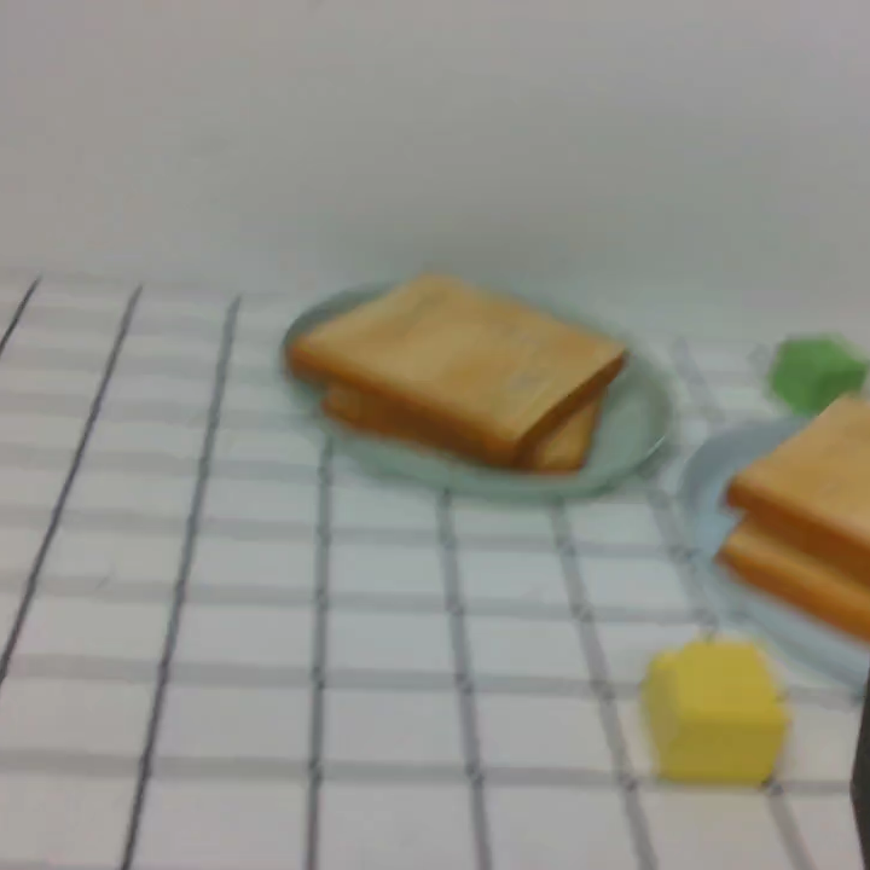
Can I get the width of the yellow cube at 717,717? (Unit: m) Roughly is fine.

Roughly 0.04 m.

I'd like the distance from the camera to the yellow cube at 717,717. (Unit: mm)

Roughly 324 mm.

